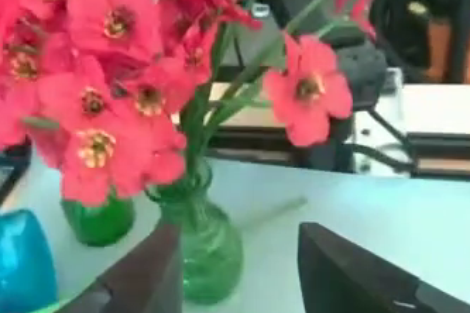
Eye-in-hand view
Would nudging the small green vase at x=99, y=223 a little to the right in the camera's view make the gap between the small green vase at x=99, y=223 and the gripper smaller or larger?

smaller

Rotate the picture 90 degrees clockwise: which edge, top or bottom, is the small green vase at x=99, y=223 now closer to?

top

